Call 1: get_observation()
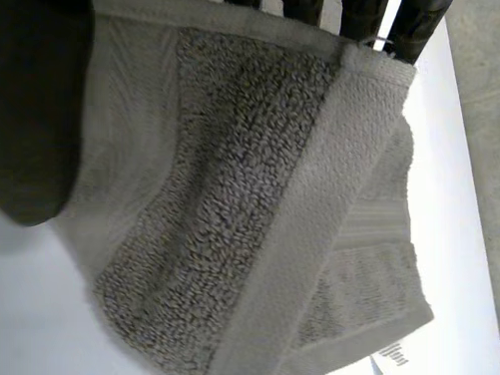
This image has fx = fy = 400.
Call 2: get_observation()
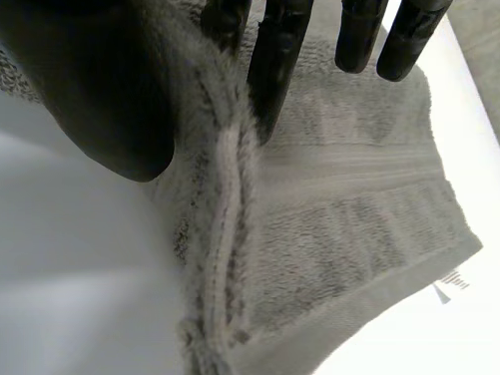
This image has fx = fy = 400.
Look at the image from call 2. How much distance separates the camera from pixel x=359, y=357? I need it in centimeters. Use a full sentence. The estimated depth of pixel x=359, y=357 from the camera is 21.2 cm.
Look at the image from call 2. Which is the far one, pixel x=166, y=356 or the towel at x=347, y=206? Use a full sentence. For pixel x=166, y=356 versus the towel at x=347, y=206, the deeper object is the towel at x=347, y=206.
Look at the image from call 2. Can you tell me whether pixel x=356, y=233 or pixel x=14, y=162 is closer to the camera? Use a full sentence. Depth-wise, of pixel x=356, y=233 and pixel x=14, y=162, the nearer is pixel x=14, y=162.
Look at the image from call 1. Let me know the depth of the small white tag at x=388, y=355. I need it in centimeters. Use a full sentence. The camera sees the small white tag at x=388, y=355 at a depth of 28.5 cm.
